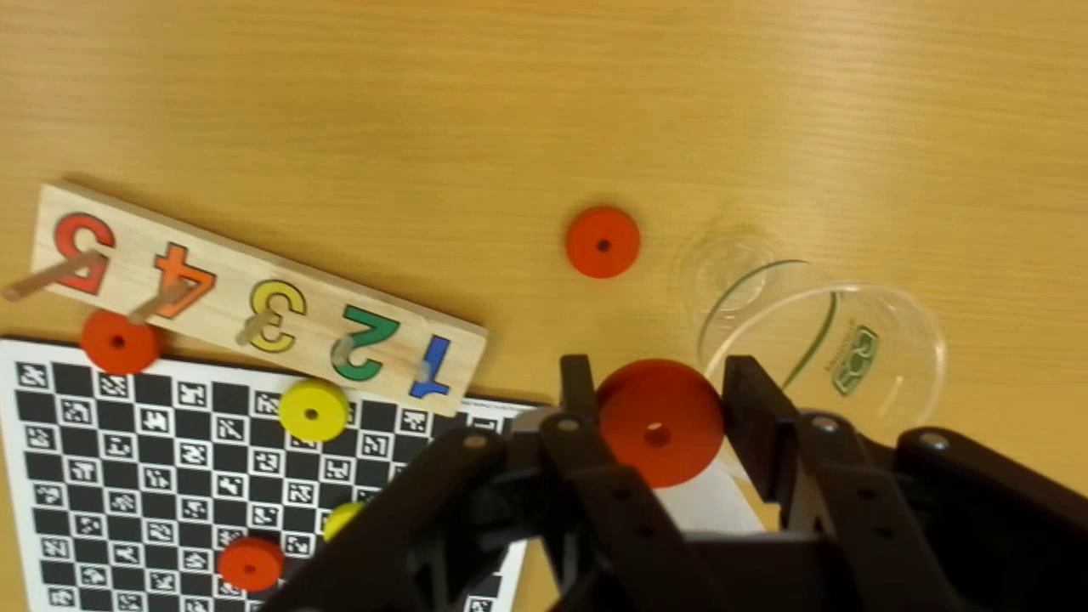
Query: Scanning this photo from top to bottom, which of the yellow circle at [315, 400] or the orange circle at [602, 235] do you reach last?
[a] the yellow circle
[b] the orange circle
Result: [a] the yellow circle
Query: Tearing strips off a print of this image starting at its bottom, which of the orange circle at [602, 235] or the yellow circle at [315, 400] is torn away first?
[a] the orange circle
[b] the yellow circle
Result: [b] the yellow circle
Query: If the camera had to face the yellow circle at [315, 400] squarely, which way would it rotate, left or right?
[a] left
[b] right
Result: [a] left
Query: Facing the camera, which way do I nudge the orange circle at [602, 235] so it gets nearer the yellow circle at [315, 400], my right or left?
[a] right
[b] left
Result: [a] right
